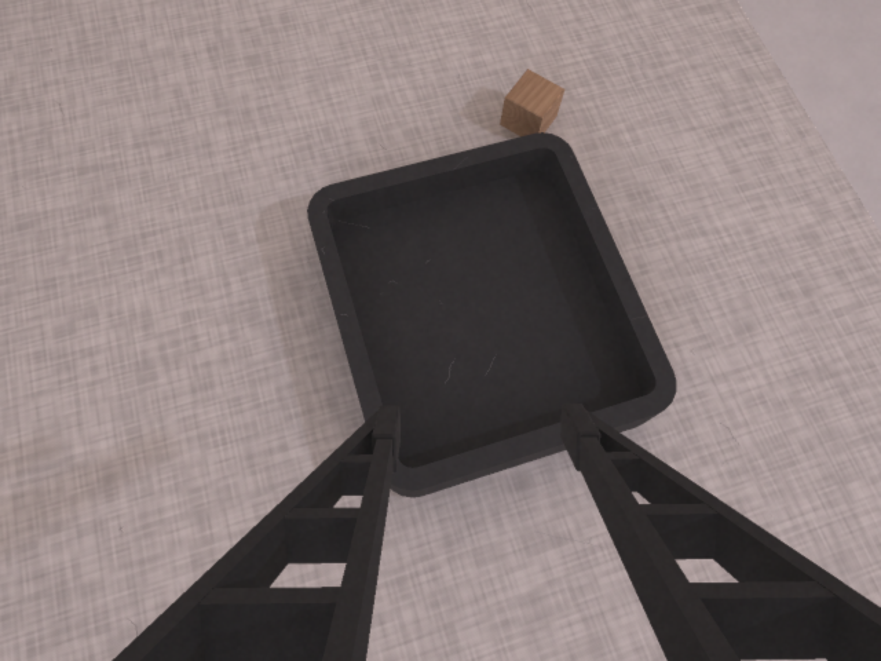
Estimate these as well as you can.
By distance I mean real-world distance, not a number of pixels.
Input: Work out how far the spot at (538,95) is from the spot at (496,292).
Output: Approx. 10.6cm
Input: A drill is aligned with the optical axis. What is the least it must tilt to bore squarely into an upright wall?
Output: Approx. 70°
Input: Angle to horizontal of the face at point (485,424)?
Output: Approx. 0°
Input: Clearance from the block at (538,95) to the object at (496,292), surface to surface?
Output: Approx. 1.3cm
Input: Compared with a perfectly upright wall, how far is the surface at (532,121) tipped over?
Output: Approx. 1°
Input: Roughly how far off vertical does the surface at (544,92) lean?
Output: Approx. 90°
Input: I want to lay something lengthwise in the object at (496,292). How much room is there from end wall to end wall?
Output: Approx. 12.7cm
